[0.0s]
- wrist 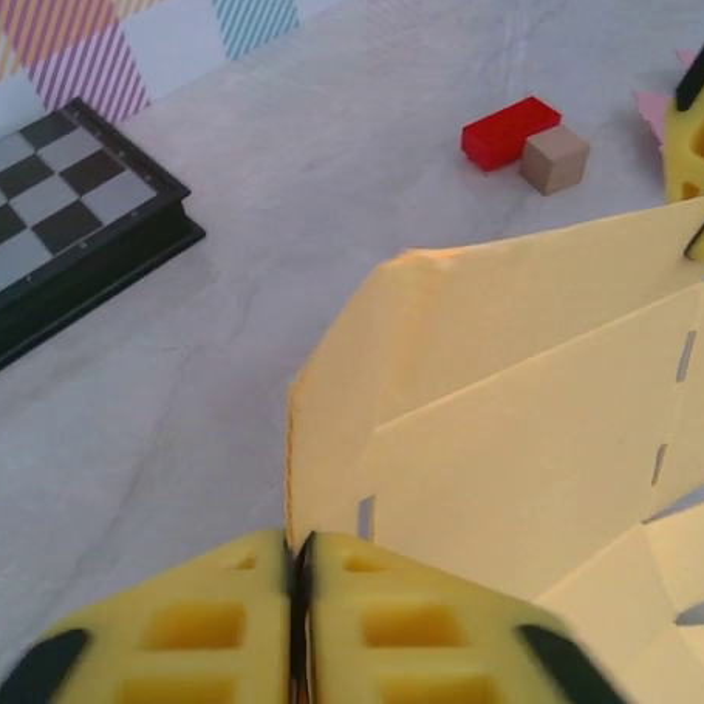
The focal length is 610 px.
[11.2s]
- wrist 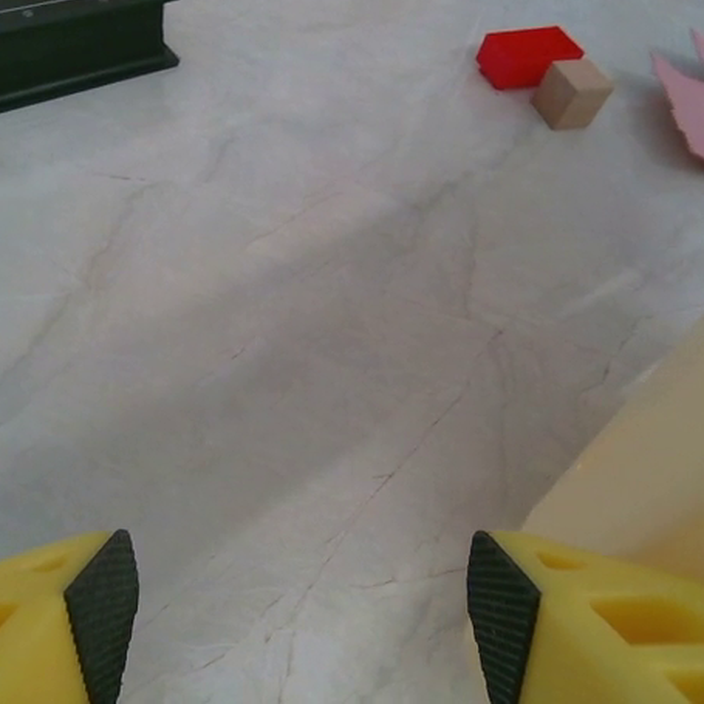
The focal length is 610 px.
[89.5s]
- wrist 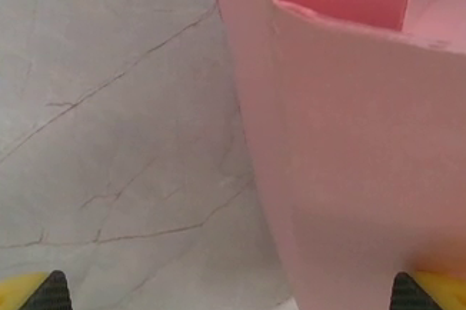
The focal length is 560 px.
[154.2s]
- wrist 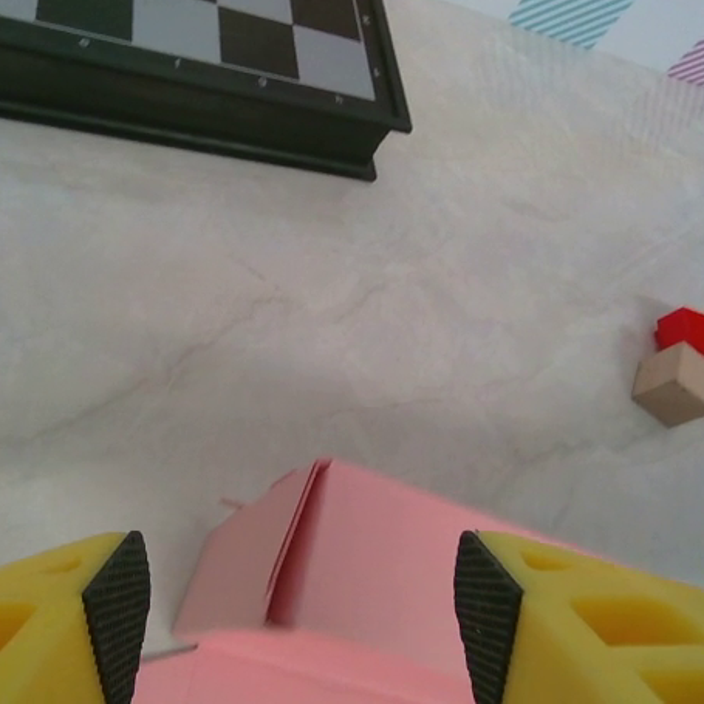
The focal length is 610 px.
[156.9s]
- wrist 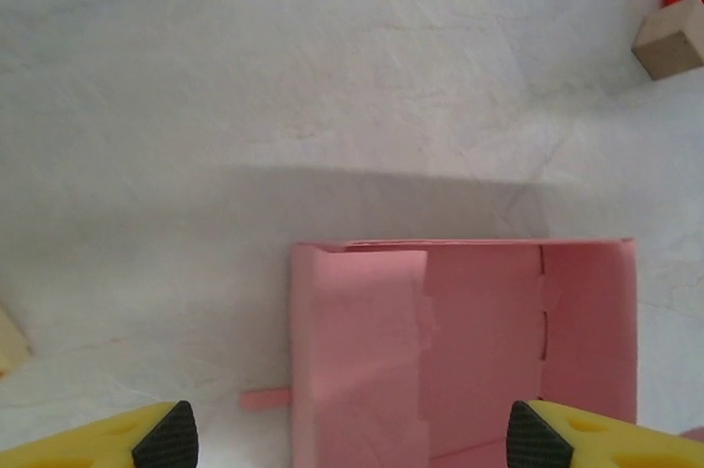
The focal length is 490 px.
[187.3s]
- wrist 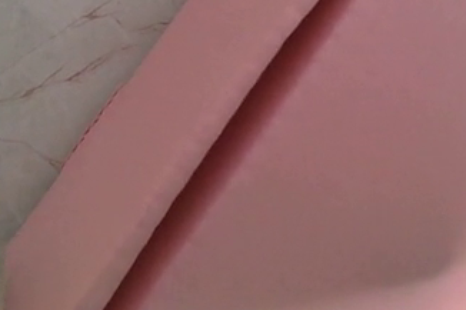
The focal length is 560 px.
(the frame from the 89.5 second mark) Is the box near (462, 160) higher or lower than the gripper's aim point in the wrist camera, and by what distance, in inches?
up by 1.3
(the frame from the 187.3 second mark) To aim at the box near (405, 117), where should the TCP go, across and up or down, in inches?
right by 1.1, up by 1.2
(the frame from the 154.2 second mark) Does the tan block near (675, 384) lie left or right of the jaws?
right
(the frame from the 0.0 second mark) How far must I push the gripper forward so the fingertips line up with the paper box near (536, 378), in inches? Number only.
2.4
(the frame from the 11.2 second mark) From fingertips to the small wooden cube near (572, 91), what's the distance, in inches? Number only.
14.6
